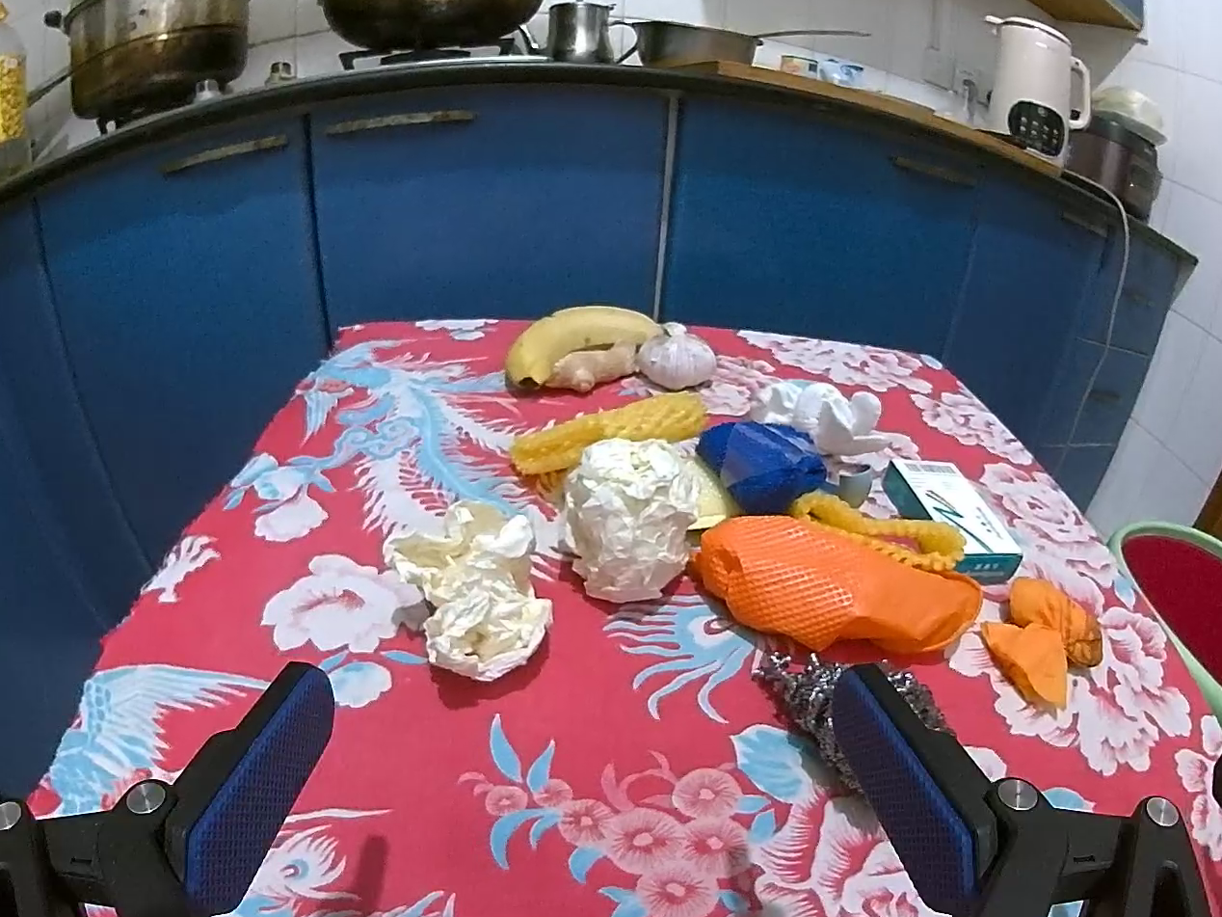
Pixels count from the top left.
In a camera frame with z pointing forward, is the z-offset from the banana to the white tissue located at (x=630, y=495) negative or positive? negative
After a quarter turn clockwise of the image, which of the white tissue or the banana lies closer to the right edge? the banana
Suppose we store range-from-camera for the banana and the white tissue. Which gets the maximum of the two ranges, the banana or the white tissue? the banana
